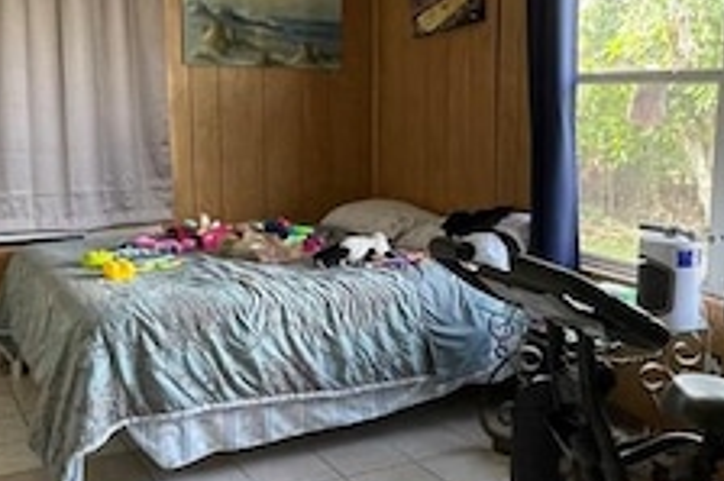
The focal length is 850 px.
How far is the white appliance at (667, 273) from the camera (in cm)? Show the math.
Edge pixels: (675, 227), (672, 333)
True size ≈ 34.6 cm
Apparent size = √((675 − 672)² + (333 − 227)²) = 106 px
Distance = focal length × true size / apparent size = 850 × 34.6 / 106 = 277.5 cm
